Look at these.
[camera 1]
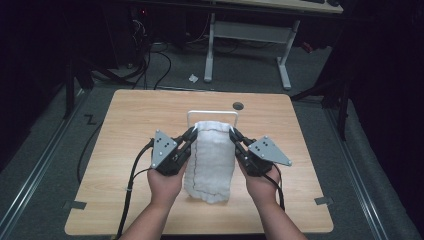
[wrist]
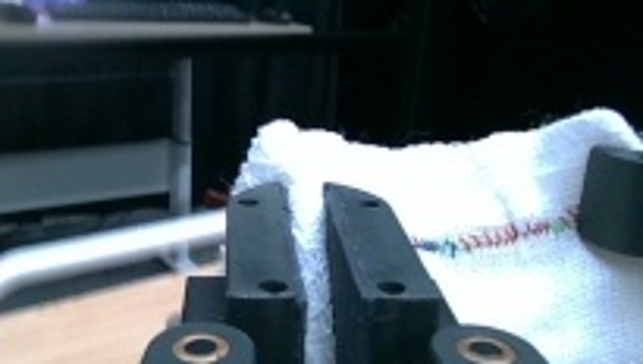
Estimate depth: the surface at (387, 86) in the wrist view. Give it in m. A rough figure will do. 1.6 meters
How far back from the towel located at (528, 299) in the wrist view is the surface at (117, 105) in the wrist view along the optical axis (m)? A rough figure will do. 2.0 meters
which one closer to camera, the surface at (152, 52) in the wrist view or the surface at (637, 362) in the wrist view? the surface at (637, 362) in the wrist view
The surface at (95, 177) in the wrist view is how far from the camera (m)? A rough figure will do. 1.8 meters
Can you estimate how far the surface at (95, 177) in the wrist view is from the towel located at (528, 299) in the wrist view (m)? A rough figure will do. 1.8 meters
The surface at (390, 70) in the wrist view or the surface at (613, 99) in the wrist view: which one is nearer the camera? the surface at (613, 99) in the wrist view
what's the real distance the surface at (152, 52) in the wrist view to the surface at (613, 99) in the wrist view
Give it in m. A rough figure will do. 0.9 meters
